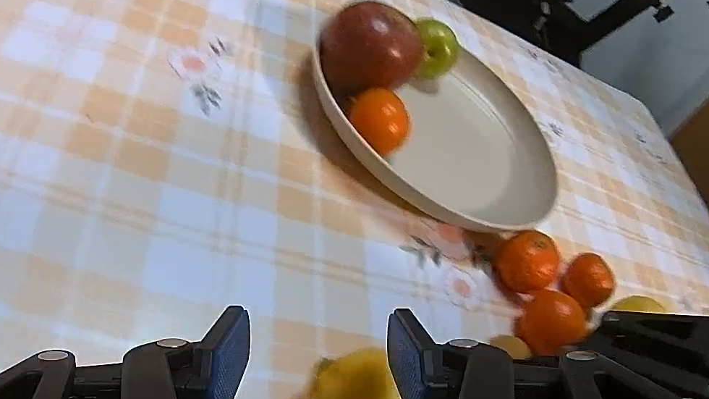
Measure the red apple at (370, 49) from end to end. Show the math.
Actual size ≈ 5.3 cm
Edge pixels: (363, 0), (377, 87)
Apparent size = √((377 - 363)² + (87 - 0)²) = 88 px
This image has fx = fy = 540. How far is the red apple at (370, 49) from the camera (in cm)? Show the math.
Depth = focal length × actual size / apparent size = 540 × 5.3 / 88 = 32.5 cm
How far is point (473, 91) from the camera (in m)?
0.418
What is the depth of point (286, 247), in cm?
25.3
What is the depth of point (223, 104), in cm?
29.3
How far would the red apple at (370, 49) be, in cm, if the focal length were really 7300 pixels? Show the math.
Depth = focal length × actual size / apparent size = 7300 × 5.3 / 88 = 439.7 cm
